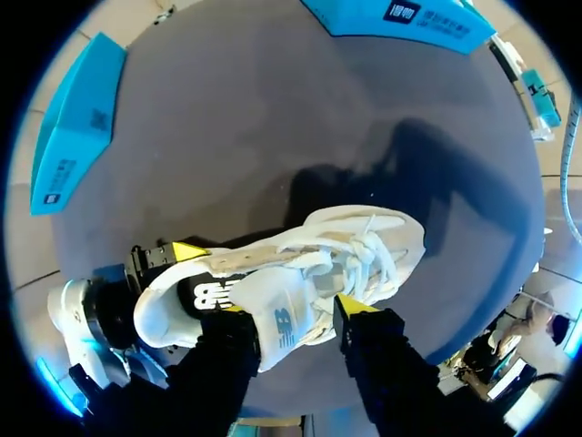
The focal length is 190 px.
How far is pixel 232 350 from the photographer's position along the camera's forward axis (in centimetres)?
6.4

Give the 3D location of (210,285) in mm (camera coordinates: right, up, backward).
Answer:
(-95, -63, -172)

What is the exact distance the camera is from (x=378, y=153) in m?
0.204

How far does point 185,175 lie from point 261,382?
0.341m

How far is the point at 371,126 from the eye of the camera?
0.200m

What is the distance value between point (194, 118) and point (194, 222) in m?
0.135

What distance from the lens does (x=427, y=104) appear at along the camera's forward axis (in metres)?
0.196

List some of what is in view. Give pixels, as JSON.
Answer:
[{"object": "raised tongue", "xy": [277, 333]}]

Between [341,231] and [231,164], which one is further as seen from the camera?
[231,164]

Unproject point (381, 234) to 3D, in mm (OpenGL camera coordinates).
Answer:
(65, -9, -150)

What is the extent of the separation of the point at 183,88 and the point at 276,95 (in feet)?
0.482

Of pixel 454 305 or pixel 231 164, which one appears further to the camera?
pixel 454 305

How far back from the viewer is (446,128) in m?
0.201

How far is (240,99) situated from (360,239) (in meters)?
0.211

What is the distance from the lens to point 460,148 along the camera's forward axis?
0.673 ft

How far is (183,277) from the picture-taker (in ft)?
0.427

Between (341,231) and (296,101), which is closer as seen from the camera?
(341,231)

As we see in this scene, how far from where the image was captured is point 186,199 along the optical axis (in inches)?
7.98
